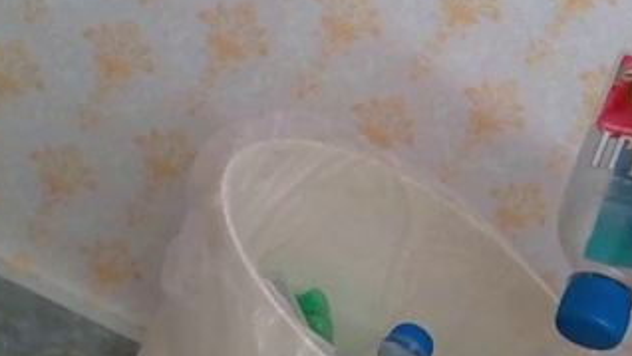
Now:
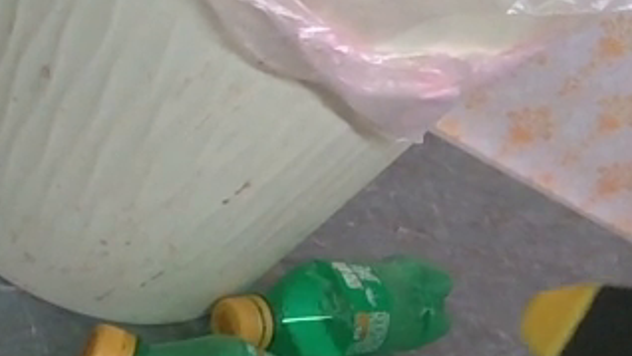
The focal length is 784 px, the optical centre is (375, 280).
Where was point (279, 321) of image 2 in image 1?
out of view
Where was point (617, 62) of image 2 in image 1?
out of view
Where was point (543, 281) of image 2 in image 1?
out of view
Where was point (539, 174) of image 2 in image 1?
out of view
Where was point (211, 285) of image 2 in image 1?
out of view
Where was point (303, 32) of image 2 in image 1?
out of view
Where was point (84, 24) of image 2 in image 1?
out of view
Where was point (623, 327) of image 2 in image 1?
out of view
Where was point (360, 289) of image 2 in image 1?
out of view
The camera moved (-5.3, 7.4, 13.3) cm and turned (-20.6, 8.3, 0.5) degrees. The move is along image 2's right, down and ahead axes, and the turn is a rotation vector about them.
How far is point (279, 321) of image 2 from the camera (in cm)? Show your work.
Same point in image 1: out of view, so can't triangulate
Depth ≈ 42.5 cm
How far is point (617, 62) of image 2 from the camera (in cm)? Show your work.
Same point in image 1: out of view, so can't triangulate
Depth ≈ 75.4 cm
